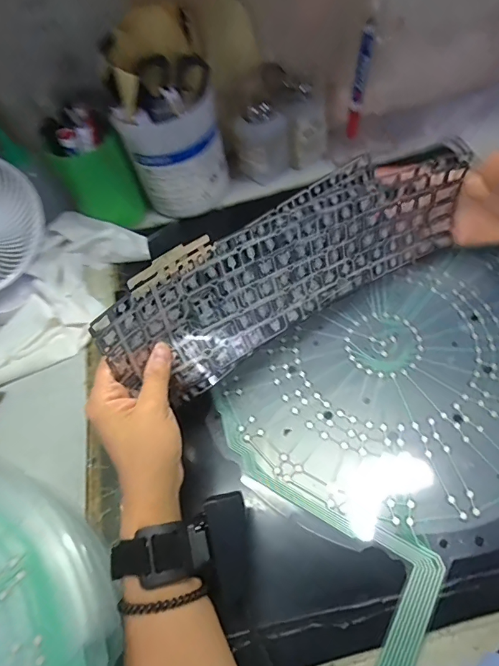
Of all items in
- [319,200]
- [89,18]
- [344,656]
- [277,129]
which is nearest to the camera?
[344,656]

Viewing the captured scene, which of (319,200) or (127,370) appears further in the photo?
(319,200)

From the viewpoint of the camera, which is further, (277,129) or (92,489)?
(277,129)

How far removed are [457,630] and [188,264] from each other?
1.062ft

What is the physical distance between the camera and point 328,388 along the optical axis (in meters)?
0.402

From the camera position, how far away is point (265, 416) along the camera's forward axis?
0.396 m

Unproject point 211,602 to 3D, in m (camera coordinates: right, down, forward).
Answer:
(-0.027, 0.190, 0.297)

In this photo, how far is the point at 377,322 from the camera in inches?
17.11

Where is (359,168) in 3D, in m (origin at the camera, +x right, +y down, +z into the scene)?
(0.101, -0.150, 0.385)

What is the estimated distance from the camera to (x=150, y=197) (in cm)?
54.8

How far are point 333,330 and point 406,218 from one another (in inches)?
5.10

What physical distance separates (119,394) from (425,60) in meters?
0.659

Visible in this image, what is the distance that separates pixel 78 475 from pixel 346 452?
0.815 feet

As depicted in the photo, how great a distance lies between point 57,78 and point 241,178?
247 mm

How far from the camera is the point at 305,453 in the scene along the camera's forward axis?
0.372m

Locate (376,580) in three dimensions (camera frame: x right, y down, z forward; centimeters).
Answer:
(9.4, 18.4, 31.4)

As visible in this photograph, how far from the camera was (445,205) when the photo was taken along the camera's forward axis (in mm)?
414

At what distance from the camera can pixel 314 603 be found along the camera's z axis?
0.313 m

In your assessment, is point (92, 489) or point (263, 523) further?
point (92, 489)

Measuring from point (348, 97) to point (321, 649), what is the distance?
0.596 metres

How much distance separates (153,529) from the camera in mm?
283

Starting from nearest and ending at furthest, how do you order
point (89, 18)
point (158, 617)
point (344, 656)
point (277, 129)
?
point (158, 617) < point (344, 656) < point (89, 18) < point (277, 129)

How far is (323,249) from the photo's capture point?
387mm
